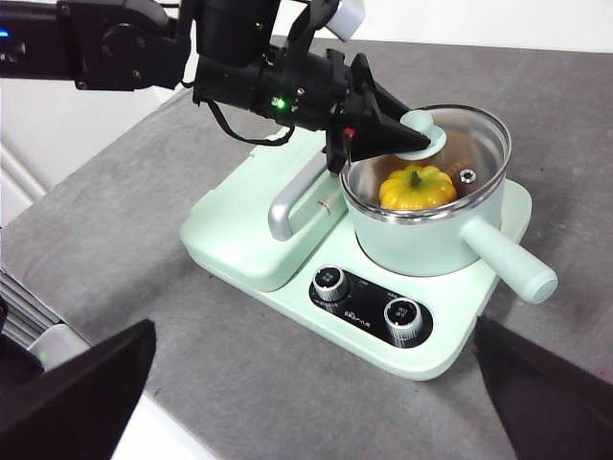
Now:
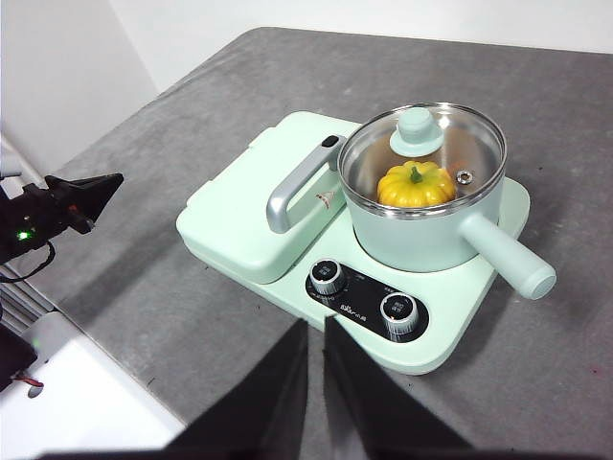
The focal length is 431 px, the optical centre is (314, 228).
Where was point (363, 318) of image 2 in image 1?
[367, 324]
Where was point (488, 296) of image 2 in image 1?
[493, 300]
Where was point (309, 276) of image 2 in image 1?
[313, 283]
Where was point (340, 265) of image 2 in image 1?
[343, 272]
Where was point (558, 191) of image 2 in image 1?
[560, 191]
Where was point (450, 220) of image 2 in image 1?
[451, 225]
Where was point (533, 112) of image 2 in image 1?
[532, 113]
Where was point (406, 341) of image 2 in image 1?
[411, 347]
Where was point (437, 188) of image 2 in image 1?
[438, 191]
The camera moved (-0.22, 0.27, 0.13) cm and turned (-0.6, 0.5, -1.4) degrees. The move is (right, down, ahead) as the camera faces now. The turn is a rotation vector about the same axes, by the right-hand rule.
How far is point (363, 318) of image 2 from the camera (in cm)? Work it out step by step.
In image 1: (367, 324)
Lens distortion: small
Without the rotation = (367, 324) rotated by (0.6, -0.5, 1.4) degrees = (361, 320)
Shift in x = 361 - 363 = -2 px, too small to triangulate
Depth by eye ~ 41.3 cm
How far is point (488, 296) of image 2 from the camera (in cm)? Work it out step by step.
In image 1: (493, 300)
Lens distortion: small
Without the rotation = (493, 300) rotated by (0.6, -0.5, 1.4) degrees = (487, 299)
Shift in y = 299 - 296 = 3 px, too small to triangulate
Depth by eye ~ 45.8 cm
